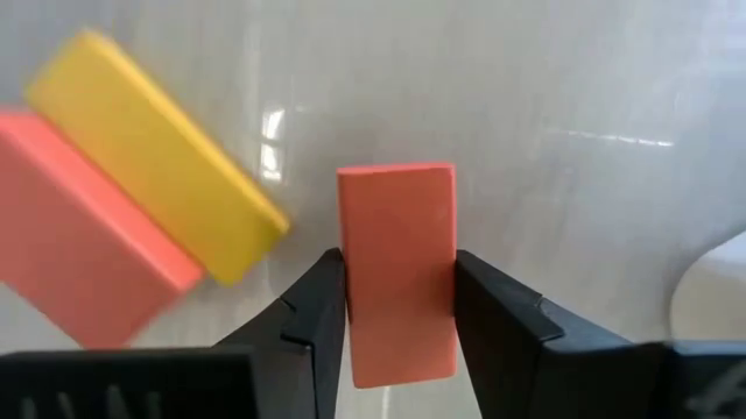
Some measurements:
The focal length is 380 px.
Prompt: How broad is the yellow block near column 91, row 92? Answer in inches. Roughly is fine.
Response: 1 in

